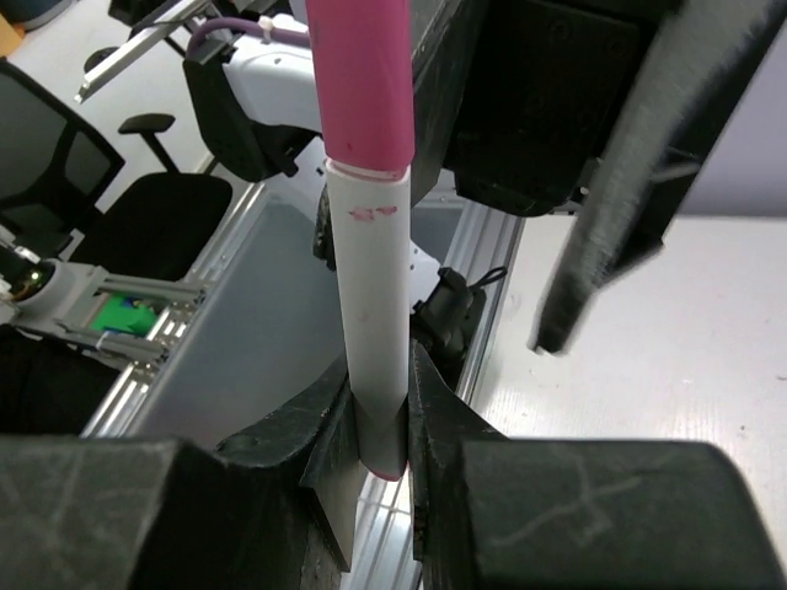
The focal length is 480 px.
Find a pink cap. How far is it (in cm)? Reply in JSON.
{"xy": [359, 36], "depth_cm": 5.9}
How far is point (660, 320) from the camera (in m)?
0.577
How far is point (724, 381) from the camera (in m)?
0.514
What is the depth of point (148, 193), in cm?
167.9
